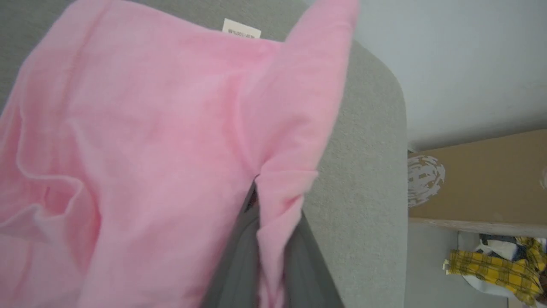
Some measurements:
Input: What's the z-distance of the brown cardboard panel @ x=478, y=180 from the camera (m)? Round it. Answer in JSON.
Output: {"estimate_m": 0.58}
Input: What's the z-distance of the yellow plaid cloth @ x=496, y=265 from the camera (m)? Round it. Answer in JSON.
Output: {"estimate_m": 0.79}
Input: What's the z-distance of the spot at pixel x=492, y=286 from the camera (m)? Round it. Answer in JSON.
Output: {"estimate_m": 0.89}
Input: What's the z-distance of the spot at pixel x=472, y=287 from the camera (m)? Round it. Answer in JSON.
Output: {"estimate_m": 0.99}
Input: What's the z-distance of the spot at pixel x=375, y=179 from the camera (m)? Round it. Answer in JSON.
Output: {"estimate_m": 0.26}
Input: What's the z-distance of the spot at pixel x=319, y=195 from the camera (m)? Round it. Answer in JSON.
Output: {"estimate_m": 0.21}
